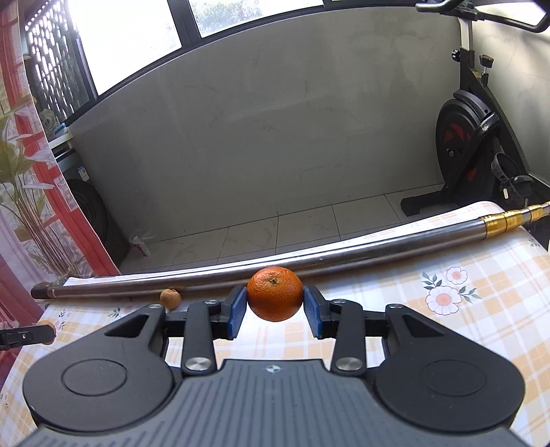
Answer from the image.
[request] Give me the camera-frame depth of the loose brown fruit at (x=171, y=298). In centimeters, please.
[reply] 30.8 centimeters
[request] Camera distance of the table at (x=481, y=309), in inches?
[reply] 7.0 inches
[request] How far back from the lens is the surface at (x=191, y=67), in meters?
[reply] 0.995 meters
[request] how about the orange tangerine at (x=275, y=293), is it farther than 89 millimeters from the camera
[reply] yes
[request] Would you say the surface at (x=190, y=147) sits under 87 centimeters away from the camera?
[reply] no
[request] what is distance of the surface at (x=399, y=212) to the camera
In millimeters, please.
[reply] 1127 millimeters
